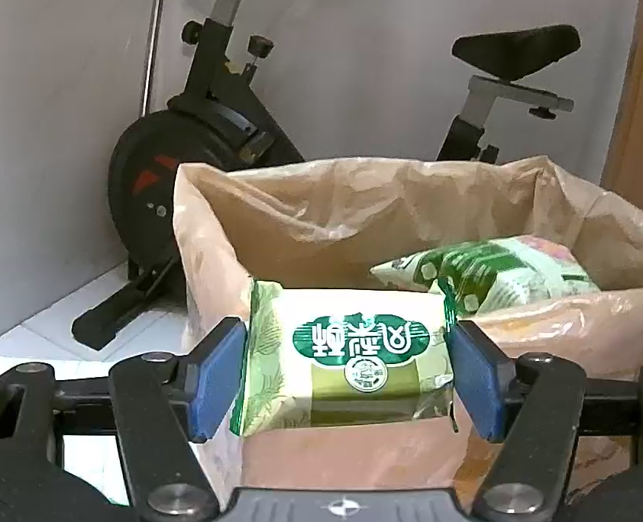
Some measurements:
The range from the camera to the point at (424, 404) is 14 centimetres.
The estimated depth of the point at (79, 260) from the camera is 144 centimetres.
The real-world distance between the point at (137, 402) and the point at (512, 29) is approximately 129 centimetres.
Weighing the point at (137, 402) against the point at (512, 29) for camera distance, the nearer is the point at (137, 402).
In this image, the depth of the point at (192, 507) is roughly 6 centimetres.
